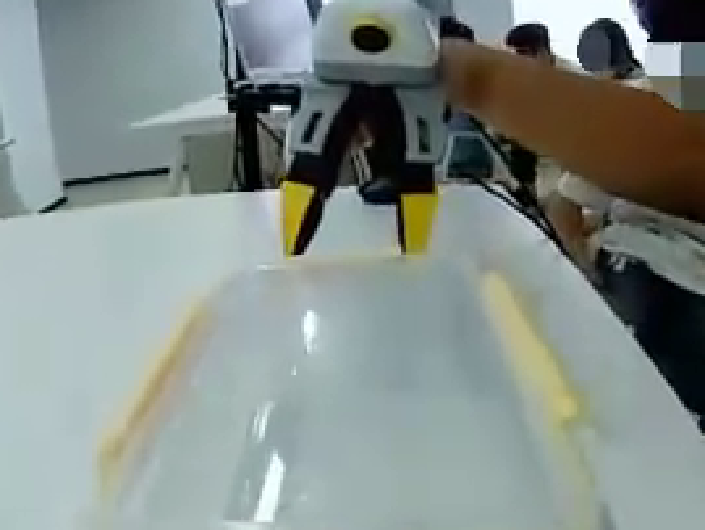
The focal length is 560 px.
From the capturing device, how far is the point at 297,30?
3.295ft

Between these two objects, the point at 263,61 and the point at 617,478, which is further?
the point at 263,61

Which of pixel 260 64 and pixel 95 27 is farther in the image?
pixel 95 27

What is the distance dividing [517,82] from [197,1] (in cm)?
462.0

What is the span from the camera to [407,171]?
31.8 cm

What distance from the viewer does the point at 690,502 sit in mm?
217

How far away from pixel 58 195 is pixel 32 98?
881 millimetres

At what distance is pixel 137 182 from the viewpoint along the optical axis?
4.508m

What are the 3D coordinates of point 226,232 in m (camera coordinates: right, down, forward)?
(-0.144, -0.039, 0.625)

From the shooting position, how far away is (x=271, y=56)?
34.89 inches

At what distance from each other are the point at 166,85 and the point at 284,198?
15.488 feet

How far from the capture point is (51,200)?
4050mm

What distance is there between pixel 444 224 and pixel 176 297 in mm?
309

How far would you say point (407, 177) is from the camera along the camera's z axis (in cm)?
31.6

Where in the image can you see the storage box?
(347, 436)

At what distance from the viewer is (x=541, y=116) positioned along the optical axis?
1.356ft

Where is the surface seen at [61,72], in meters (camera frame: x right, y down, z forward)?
(-2.611, -1.860, 4.378)

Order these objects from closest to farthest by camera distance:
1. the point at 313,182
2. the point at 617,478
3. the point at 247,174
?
the point at 617,478 → the point at 313,182 → the point at 247,174
